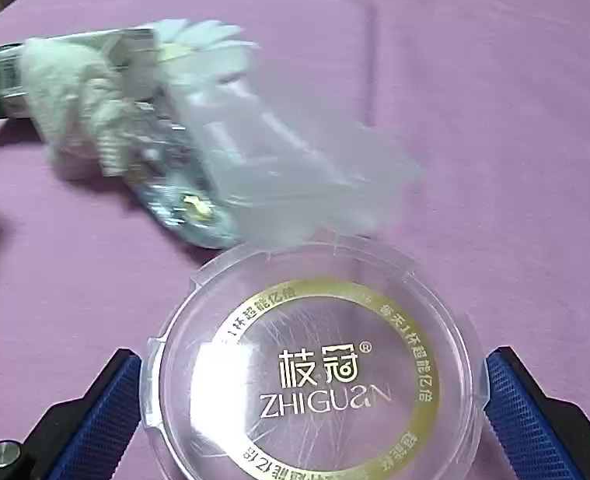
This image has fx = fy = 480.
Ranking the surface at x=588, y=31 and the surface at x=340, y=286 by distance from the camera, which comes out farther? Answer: surface at x=588, y=31
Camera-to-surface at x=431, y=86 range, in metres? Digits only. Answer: 0.239
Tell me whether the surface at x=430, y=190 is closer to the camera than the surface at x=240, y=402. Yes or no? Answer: no
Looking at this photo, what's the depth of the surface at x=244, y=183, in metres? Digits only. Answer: 0.187
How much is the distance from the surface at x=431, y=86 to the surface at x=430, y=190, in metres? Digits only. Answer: 0.081
